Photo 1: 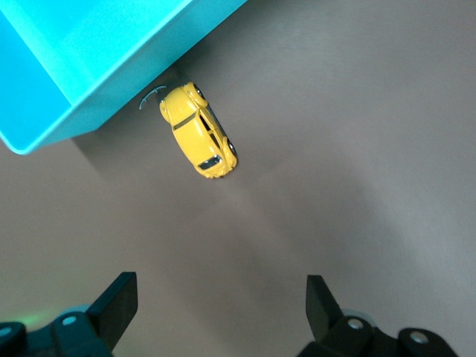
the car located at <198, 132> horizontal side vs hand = Left.
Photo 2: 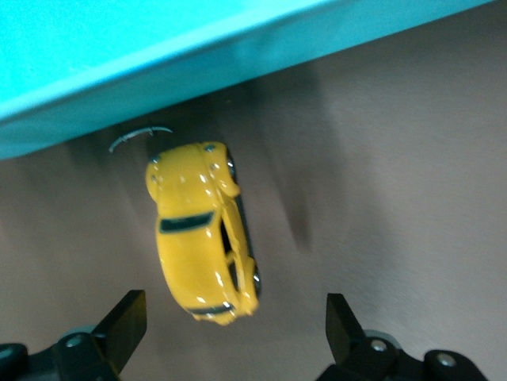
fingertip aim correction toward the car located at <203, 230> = Left: 16 mm and up: 45 mm.
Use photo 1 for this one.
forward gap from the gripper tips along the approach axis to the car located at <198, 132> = 140 mm.
